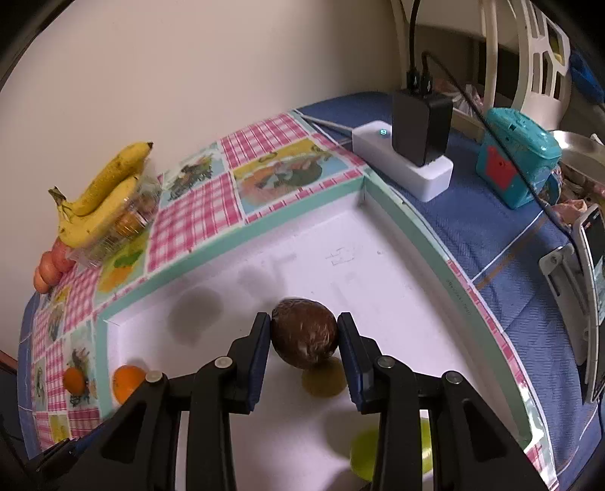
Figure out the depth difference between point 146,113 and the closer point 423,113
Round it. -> approximately 14 cm
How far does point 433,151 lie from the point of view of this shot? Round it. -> approximately 16 cm
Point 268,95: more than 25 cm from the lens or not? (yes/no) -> yes
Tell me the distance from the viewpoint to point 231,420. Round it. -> approximately 13 cm
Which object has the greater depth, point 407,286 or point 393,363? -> point 407,286
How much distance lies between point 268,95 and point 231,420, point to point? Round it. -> approximately 45 cm
